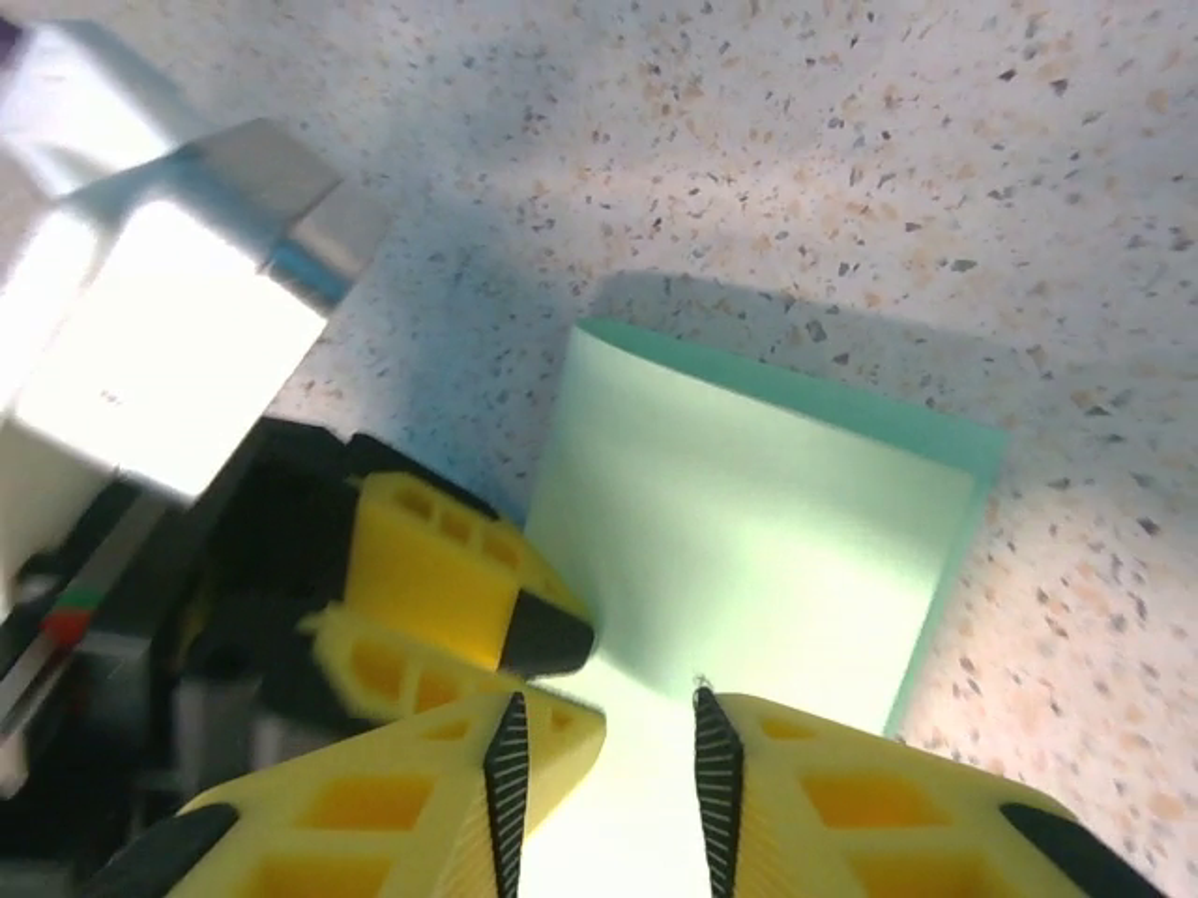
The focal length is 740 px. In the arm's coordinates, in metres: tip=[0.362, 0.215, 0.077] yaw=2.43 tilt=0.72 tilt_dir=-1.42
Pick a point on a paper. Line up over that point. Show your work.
Paper: pixel (759, 524)
Where the gripper would land: (784, 625)
Offset right in the picture ≈ -0.004 m
Offset up in the picture ≈ 0.020 m
Picture right, in the arm's axes = (cos(yaw), sin(yaw)) = (cos(2.43), sin(2.43)) = (-0.757, 0.653)
Picture up, in the arm's axes = (-sin(yaw), cos(yaw)) = (-0.653, -0.757)
Move = offset right · picture right + offset up · picture up = -0.004 · (-0.757, 0.653) + 0.020 · (-0.653, -0.757) = (-0.010, -0.018) m
New position = tip + move = (0.362, 0.215) + (-0.010, -0.018) = (0.352, 0.197) m
Length of the move = √((-0.010)² + (-0.018)²) = 0.021 m
Lined up already (within 0.02 m)? 0.021 ≥ 0.02, so no
